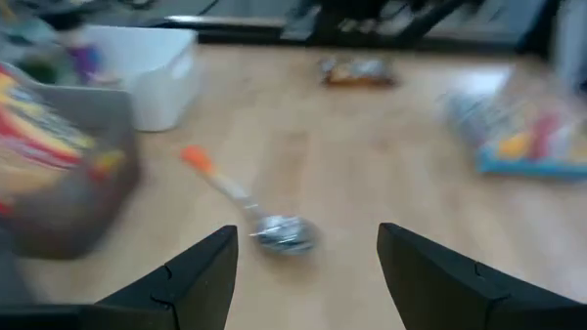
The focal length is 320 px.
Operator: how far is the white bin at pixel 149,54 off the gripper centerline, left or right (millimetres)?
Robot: 192 left
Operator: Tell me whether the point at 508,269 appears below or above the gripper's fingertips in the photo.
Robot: below
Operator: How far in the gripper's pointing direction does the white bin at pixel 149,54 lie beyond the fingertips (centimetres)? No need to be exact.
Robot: 38
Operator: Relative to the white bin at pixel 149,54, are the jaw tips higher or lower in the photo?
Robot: lower
